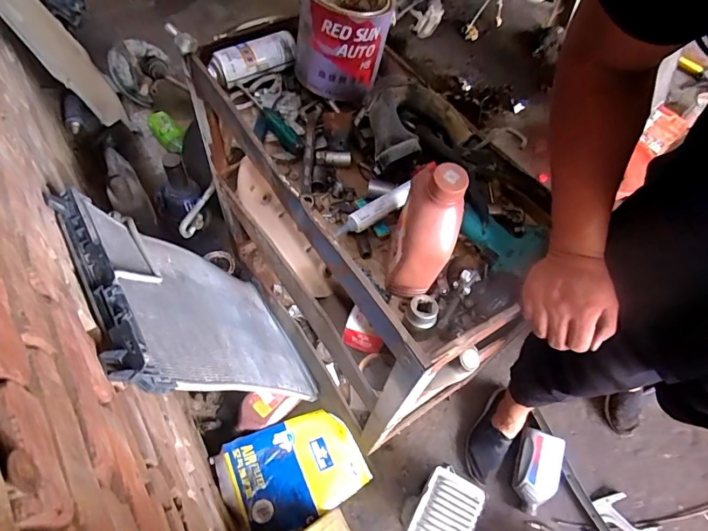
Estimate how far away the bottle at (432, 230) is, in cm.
55.0
